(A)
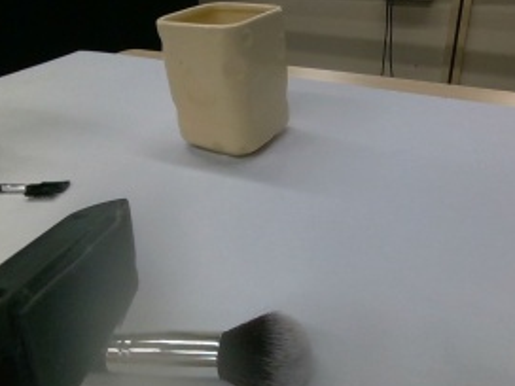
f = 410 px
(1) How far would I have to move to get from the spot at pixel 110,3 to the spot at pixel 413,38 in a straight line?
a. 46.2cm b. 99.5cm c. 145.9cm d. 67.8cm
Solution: b. 99.5cm
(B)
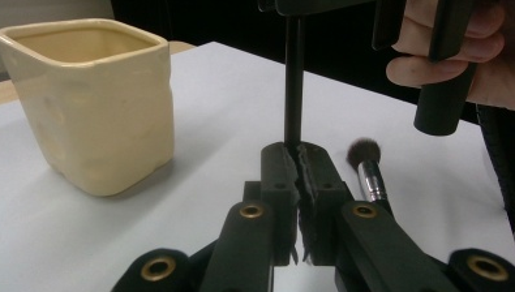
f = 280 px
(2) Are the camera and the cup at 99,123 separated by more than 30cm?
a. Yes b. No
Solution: b. No
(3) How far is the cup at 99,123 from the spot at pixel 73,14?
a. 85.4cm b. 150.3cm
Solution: b. 150.3cm
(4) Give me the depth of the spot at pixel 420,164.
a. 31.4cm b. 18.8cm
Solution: a. 31.4cm
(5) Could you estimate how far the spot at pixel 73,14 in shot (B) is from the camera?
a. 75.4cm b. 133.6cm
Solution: b. 133.6cm
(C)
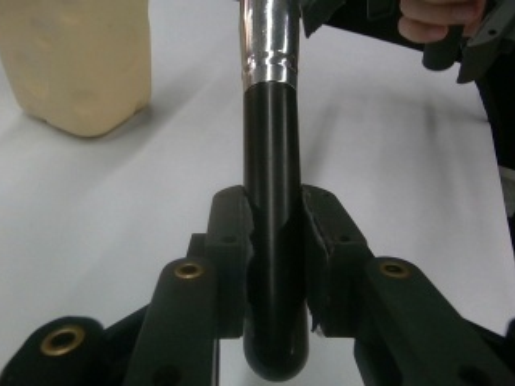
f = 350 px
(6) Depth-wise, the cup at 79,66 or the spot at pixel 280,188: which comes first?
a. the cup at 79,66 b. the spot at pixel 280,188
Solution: b. the spot at pixel 280,188
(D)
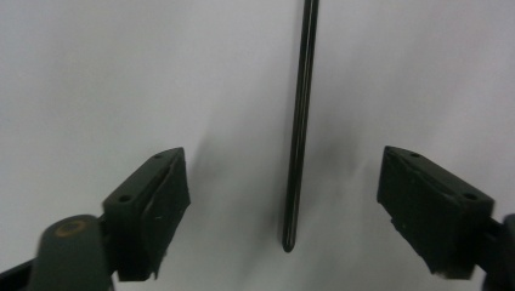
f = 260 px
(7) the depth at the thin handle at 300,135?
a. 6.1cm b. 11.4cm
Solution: b. 11.4cm
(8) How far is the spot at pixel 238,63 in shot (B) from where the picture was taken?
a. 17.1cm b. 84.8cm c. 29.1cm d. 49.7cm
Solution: d. 49.7cm
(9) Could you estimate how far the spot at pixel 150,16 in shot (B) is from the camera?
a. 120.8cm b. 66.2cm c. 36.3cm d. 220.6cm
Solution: a. 120.8cm
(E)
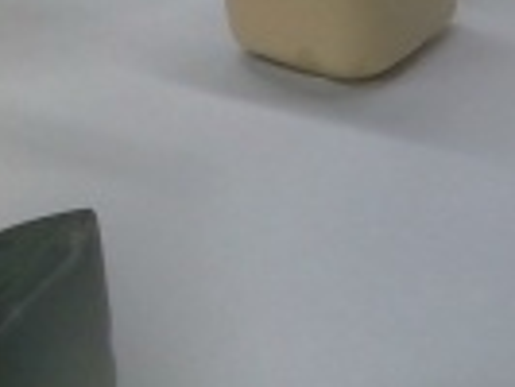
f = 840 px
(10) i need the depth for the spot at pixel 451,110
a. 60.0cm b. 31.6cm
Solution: b. 31.6cm
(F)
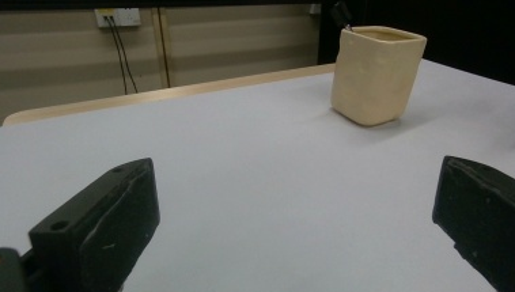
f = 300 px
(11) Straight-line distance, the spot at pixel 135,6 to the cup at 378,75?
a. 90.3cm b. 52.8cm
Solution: a. 90.3cm
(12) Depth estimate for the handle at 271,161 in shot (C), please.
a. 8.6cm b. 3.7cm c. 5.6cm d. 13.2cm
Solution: a. 8.6cm
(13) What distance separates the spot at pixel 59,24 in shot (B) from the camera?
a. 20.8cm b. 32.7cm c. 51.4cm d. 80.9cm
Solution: a. 20.8cm
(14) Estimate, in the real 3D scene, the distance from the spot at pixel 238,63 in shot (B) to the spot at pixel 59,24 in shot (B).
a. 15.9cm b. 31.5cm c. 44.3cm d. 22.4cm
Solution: b. 31.5cm
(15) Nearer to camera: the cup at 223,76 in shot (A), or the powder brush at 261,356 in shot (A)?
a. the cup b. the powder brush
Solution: b. the powder brush
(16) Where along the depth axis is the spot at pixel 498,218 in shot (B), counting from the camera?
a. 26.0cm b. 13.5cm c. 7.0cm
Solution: a. 26.0cm
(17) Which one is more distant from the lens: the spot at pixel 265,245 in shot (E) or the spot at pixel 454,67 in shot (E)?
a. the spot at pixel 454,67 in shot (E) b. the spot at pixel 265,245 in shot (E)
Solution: a. the spot at pixel 454,67 in shot (E)
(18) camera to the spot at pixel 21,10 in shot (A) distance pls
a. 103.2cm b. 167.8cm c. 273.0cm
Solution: a. 103.2cm
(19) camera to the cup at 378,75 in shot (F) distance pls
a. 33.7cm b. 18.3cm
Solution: a. 33.7cm
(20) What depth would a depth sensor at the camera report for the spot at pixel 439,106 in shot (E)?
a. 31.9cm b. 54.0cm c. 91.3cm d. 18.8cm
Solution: a. 31.9cm
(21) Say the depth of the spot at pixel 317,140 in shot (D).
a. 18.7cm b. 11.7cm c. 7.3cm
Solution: b. 11.7cm
